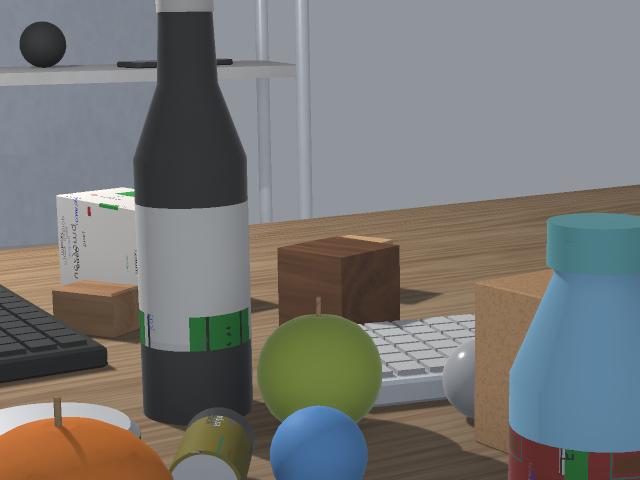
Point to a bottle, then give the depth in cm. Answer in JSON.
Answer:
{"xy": [192, 230], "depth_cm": 66.2}

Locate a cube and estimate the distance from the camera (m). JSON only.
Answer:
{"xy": [340, 279], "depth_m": 0.830}

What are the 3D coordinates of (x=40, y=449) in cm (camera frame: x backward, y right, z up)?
(-42.2, -9.1, -6.8)

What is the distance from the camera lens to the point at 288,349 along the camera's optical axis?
2.105ft

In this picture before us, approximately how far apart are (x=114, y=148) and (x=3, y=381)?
4.790m

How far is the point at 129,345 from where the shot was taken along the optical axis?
848 mm

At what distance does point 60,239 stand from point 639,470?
2.340 feet

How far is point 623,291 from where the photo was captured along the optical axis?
0.364 metres

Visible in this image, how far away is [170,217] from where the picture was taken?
2.171 ft

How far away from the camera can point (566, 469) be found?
36.4 centimetres

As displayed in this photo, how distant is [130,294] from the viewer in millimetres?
877

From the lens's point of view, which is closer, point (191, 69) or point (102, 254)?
point (191, 69)

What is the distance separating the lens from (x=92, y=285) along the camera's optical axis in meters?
0.888

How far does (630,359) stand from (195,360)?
350 mm

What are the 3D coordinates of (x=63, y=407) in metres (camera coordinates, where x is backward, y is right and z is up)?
(-0.597, -0.118, -0.077)

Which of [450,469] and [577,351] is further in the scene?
[450,469]

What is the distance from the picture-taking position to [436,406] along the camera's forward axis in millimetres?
706

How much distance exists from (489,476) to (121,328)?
34.8 cm

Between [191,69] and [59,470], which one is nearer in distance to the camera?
[59,470]
